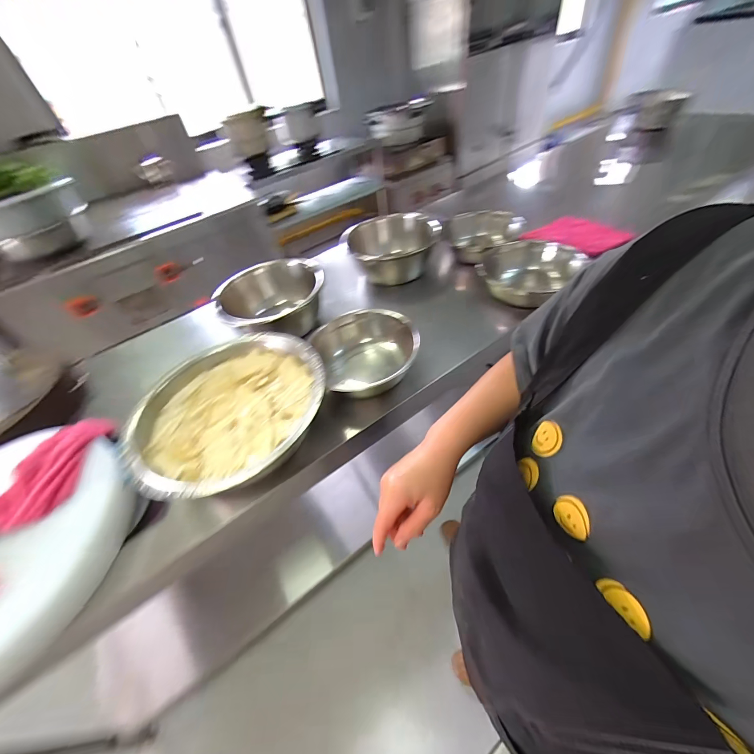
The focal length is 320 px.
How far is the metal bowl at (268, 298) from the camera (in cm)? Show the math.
Opposite edges: (212, 298), (319, 298)
Real span ≈ 31.5 cm
Span in pixels = 319 - 212 = 107 px
Depth = focal length × real span / span in pixels = 320 × 31.5 / 107 = 94.2 cm
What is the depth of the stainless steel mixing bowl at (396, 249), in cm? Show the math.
Opposite edges: (340, 239), (438, 239)
Real span ≈ 32.8 cm
Span in pixels = 438 - 340 = 98 px
Depth = focal length × real span / span in pixels = 320 × 32.8 / 98 = 107.1 cm
